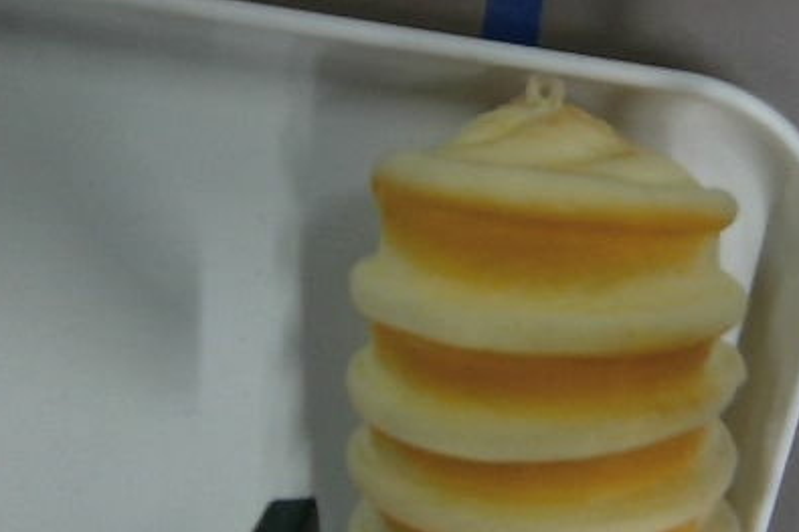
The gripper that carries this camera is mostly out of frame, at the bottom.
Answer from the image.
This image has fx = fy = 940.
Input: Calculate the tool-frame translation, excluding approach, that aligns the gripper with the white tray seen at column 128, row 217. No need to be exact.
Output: 0.08 meters to the left, 0.05 meters up.
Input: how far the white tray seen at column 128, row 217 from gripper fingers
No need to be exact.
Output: 0.10 meters.
